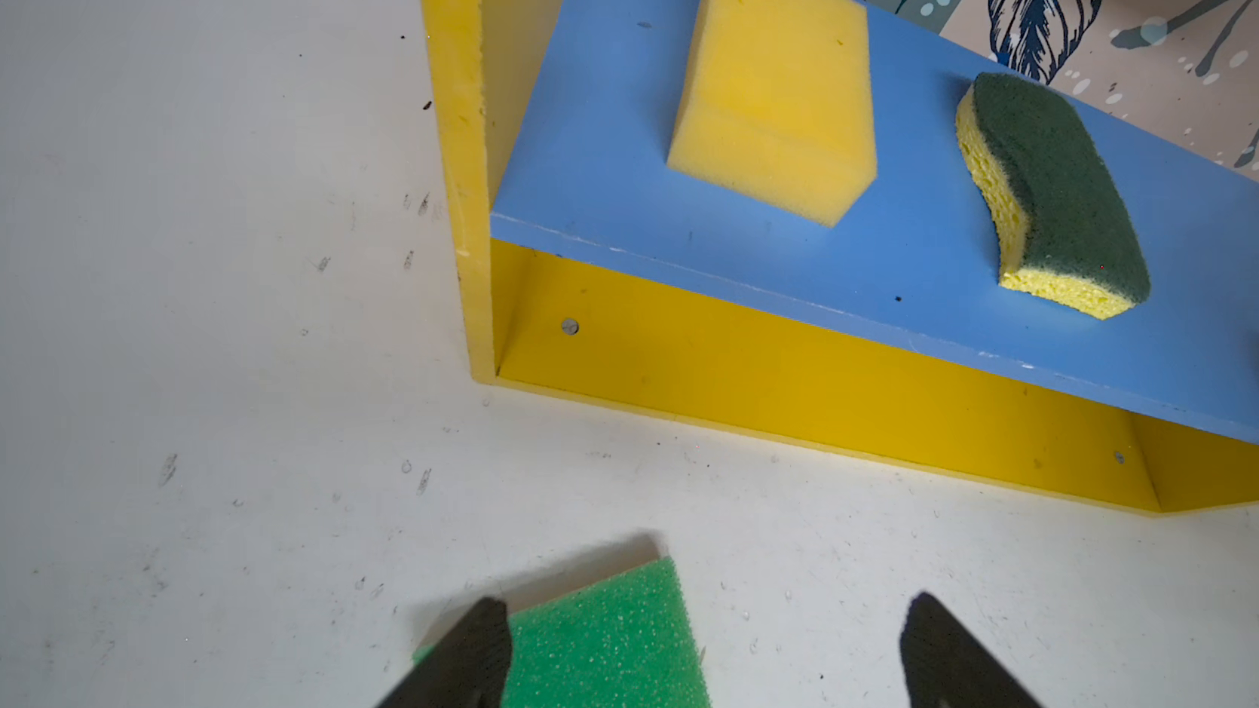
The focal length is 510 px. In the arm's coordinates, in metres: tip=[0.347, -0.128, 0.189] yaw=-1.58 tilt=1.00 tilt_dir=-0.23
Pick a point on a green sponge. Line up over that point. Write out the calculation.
Green sponge: at (608, 681)
Where the gripper would land: (576, 624)
Offset right in the image ~ 0.016 m
Offset up in the image ~ -0.021 m
Image right, in the arm's axes = (cos(yaw), sin(yaw)) = (cos(-1.58), sin(-1.58)) = (-0.009, -1.000)
Image up, in the arm's axes = (-sin(yaw), cos(yaw)) = (1.000, -0.009)
Move = offset right * image right + offset up * image up = 0.016 * (-0.009, -1.000) + (-0.021) * (1.000, -0.009) = (-0.021, -0.016) m
Target = tip + move = (0.347, -0.128) + (-0.021, -0.016) = (0.326, -0.144) m
Length of the move = sqrt((-0.021)**2 + (-0.016)**2) = 0.026 m
Already lined up (within 0.02 m)? 0.026 >= 0.02, so no
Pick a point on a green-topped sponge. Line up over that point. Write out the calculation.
Green-topped sponge: at (1039, 173)
Where the gripper would land: (576, 624)
Offset right in the image ~ 0.163 m
Offset up in the image ~ 0.163 m
Image right, in the arm's axes = (cos(yaw), sin(yaw)) = (cos(-1.58), sin(-1.58)) = (-0.009, -1.000)
Image up, in the arm's axes = (-sin(yaw), cos(yaw)) = (1.000, -0.009)
Move = offset right * image right + offset up * image up = 0.163 * (-0.009, -1.000) + 0.163 * (1.000, -0.009) = (0.162, -0.164) m
Target = tip + move = (0.347, -0.128) + (0.162, -0.164) = (0.509, -0.292) m
Length of the move = sqrt(0.162**2 + (-0.164)**2) = 0.231 m
Already lined up (within 0.02 m)? 0.231 >= 0.02, so no
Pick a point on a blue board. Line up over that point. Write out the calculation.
Blue board: at (1230, 358)
Where the gripper would land: (576, 624)
Offset right in the image ~ 0.299 m
Offset up in the image ~ 0.109 m
Image right, in the arm's axes = (cos(yaw), sin(yaw)) = (cos(-1.58), sin(-1.58)) = (-0.009, -1.000)
Image up, in the arm's axes = (-sin(yaw), cos(yaw)) = (1.000, -0.009)
Move = offset right * image right + offset up * image up = 0.299 * (-0.009, -1.000) + 0.109 * (1.000, -0.009) = (0.106, -0.300) m
Target = tip + move = (0.347, -0.128) + (0.106, -0.300) = (0.453, -0.428) m
Length of the move = sqrt(0.106**2 + (-0.300)**2) = 0.318 m
Already lined up (within 0.02 m)? 0.318 >= 0.02, so no
